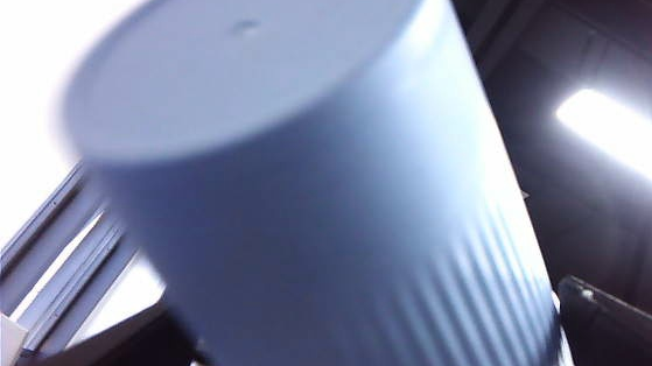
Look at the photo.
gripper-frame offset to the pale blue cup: 0.7 centimeters left, then 4.3 centimeters up, then 4.7 centimeters back.
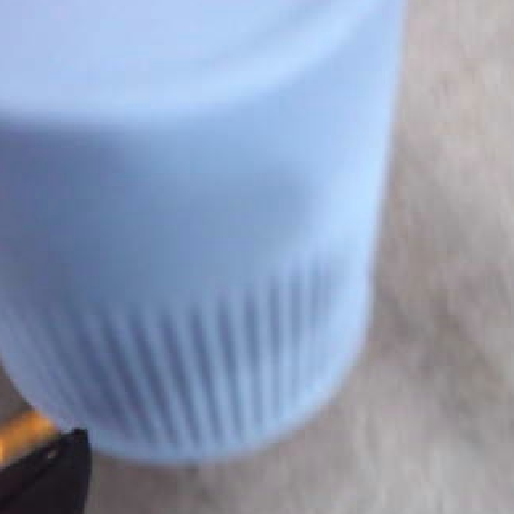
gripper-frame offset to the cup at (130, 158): 2.5 centimeters left, then 5.6 centimeters up, then 1.7 centimeters back.
